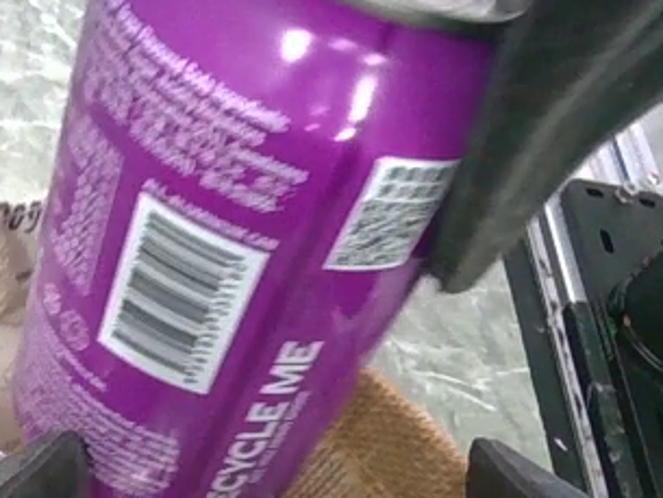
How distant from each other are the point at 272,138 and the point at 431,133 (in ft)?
0.064

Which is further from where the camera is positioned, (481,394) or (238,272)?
(481,394)

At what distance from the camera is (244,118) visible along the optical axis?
0.103 metres

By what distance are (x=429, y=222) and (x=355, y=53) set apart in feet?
0.092

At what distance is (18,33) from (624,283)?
0.332 m

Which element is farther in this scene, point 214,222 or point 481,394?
point 481,394

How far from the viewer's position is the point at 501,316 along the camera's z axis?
1.386 feet

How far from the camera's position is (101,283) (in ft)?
0.412

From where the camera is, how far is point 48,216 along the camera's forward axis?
13.5 cm

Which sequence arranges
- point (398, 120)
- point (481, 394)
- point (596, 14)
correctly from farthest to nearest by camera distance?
point (481, 394)
point (398, 120)
point (596, 14)

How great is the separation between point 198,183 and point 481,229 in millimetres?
37

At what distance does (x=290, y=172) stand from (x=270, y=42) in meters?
0.015

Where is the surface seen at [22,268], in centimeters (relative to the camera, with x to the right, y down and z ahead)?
(-6.7, 0.4, 18.3)

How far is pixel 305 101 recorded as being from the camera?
10.1 centimetres

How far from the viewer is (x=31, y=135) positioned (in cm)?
39.8

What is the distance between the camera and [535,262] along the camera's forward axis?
46.2cm

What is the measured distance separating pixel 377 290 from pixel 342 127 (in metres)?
0.030

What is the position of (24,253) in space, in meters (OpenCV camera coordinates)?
(-0.067, 0.001, 0.183)

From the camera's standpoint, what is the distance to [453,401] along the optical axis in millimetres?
380

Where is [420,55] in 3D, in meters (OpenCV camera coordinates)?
(0.010, -0.022, 0.103)

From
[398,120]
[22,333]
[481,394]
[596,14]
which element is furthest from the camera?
[481,394]

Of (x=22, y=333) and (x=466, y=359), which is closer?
(x=22, y=333)

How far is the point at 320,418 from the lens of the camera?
0.147 m
